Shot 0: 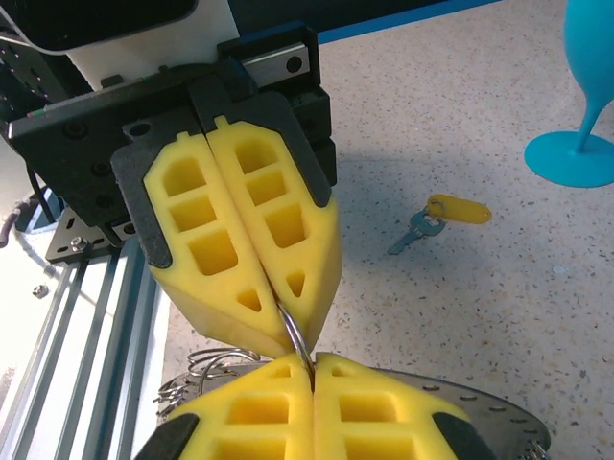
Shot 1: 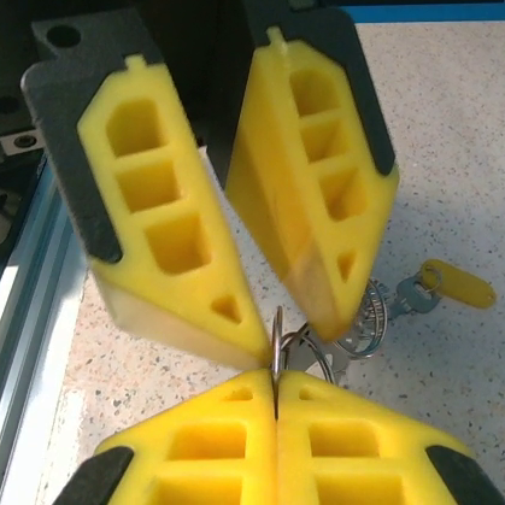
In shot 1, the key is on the right.
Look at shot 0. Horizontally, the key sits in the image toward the right.
